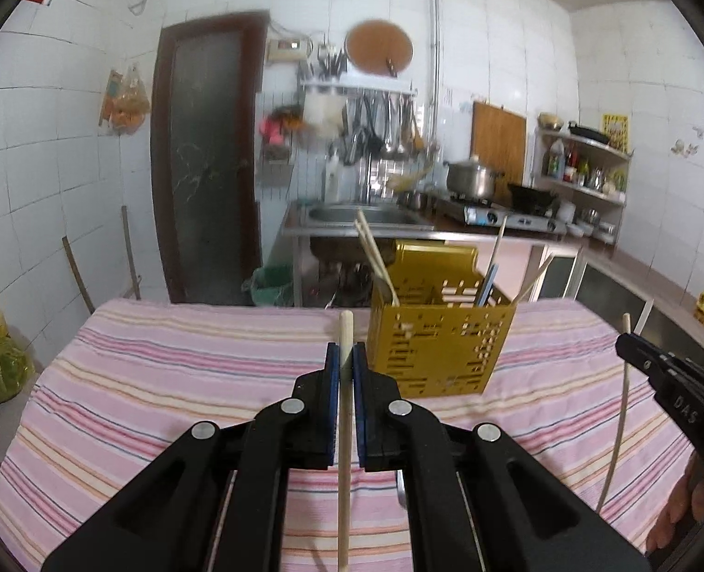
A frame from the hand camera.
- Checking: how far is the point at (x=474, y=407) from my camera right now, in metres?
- 0.30 m
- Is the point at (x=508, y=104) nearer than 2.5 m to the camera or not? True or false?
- True
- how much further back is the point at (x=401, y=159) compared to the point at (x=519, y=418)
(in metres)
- 1.10 m
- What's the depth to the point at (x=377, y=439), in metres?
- 0.07 m
